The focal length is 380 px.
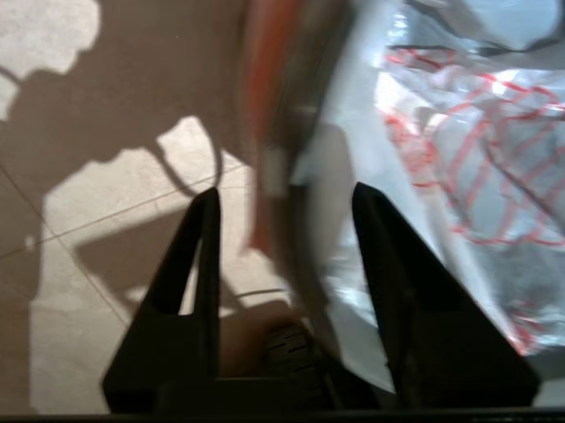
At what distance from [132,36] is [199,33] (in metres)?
0.061

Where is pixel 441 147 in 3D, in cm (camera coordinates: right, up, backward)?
(10.2, 4.2, -25.8)

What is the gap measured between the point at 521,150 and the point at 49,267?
0.473 m

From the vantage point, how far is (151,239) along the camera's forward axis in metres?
0.452

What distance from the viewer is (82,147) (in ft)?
1.229

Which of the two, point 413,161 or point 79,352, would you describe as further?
point 79,352

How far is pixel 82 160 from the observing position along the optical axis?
0.381 m

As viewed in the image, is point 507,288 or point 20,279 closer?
point 507,288

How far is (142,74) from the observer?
14.09 inches

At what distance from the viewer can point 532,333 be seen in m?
0.223

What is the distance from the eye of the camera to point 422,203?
24.2 cm

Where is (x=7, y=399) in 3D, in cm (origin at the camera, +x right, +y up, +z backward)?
(-40.4, -27.7, -52.3)

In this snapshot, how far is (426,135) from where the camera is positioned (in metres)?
0.264

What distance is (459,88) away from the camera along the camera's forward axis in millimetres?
262

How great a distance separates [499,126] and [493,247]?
2.97 inches

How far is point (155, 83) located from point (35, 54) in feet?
0.348

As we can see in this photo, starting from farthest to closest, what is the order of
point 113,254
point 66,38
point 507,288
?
point 113,254, point 66,38, point 507,288

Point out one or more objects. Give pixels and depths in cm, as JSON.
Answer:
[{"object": "new bag", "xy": [494, 147], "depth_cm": 24.8}]
